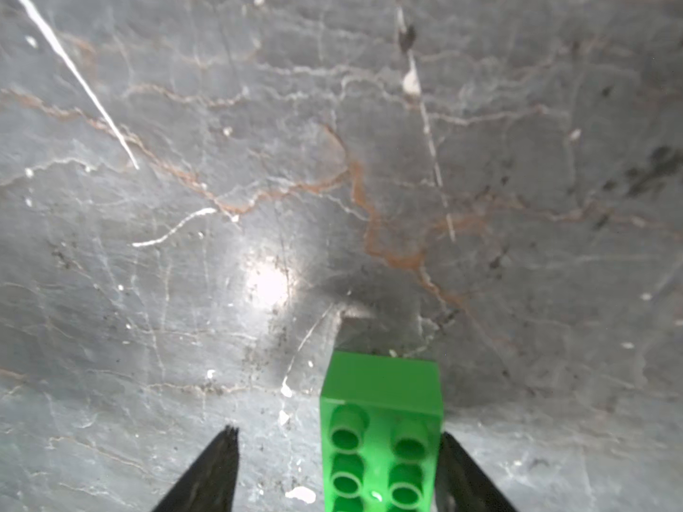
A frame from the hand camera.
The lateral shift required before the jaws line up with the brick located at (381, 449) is 1.0cm right.
